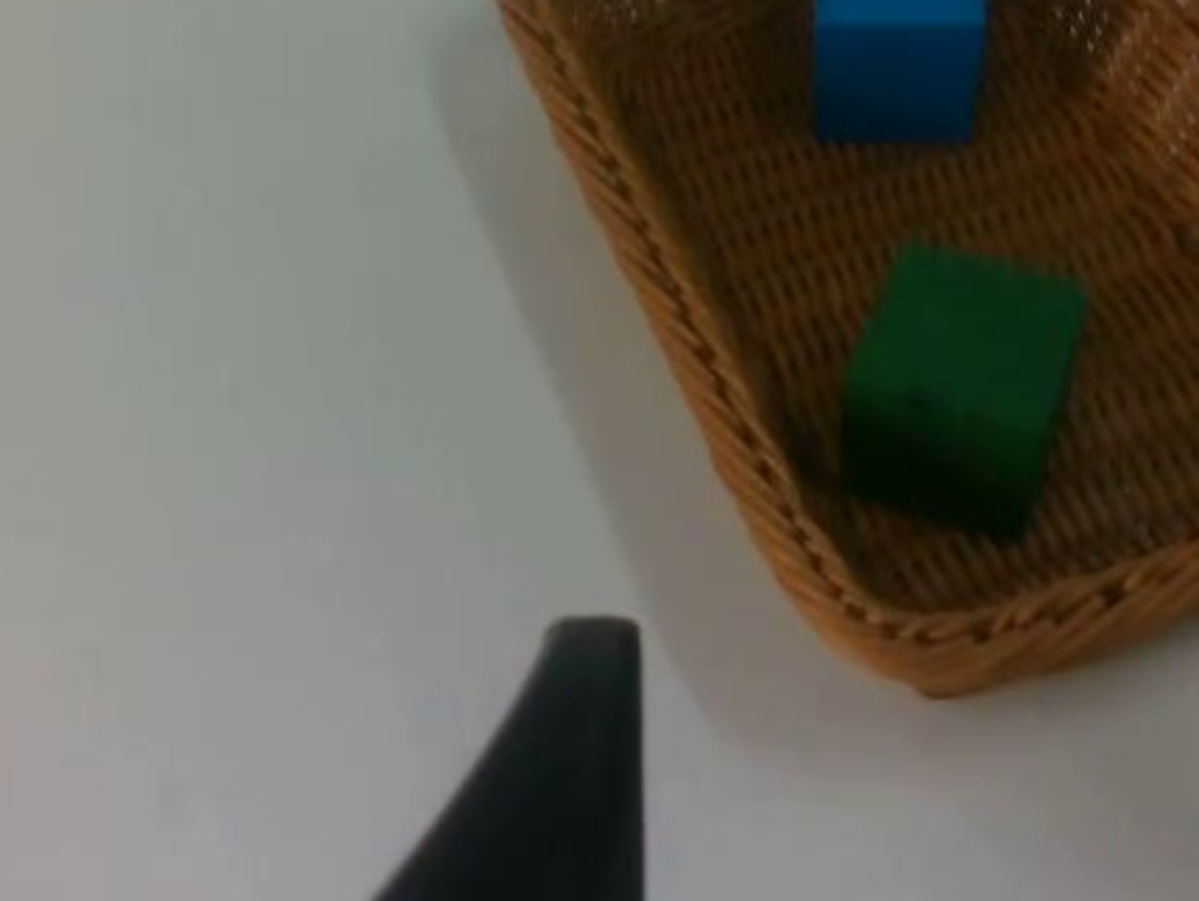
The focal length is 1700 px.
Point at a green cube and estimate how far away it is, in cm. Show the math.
Pixel: (957, 372)
Edge pixels: (923, 512), (986, 260)
Apparent size = √((986 - 923)² + (512 - 260)²) = 260 px
Actual size ≈ 6.5 cm
Depth = focal length × actual size / apparent size = 1700 × 6.5 / 260 = 42.5 cm
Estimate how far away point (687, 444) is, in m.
0.472
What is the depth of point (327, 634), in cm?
44.0
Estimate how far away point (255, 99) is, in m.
0.571
